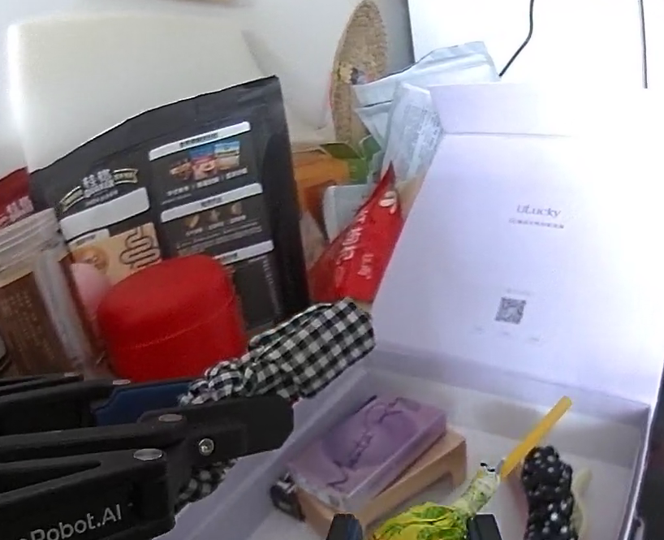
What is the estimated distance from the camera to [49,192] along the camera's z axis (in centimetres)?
40.0

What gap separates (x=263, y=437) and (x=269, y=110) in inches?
12.26

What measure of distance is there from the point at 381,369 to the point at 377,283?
0.07m

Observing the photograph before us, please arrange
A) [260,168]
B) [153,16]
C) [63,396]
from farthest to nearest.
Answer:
[153,16]
[260,168]
[63,396]

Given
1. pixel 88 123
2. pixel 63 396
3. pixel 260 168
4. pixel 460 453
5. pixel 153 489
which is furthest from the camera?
pixel 88 123

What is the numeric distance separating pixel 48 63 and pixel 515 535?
1.909 feet

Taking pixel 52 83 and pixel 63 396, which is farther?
pixel 52 83

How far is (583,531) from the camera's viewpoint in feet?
0.78

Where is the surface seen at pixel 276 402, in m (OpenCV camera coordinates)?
(-0.019, 0.043, 0.162)

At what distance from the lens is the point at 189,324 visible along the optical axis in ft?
1.03

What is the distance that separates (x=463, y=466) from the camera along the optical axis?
0.962ft

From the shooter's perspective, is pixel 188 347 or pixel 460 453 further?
pixel 188 347

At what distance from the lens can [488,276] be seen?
1.177 feet

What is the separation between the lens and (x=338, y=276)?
43.3cm

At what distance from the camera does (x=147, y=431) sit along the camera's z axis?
0.381 ft

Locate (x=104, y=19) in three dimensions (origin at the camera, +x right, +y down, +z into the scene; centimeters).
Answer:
(-26.3, -29.8, 47.9)

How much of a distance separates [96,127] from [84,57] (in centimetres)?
8.5

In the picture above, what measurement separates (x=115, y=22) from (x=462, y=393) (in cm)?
54.0

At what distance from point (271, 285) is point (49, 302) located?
0.650ft

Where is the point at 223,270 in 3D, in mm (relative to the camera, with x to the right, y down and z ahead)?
(-76, -2, 347)

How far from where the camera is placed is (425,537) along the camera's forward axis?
0.10m

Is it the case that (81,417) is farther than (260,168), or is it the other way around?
(260,168)

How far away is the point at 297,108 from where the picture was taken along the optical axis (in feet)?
2.49
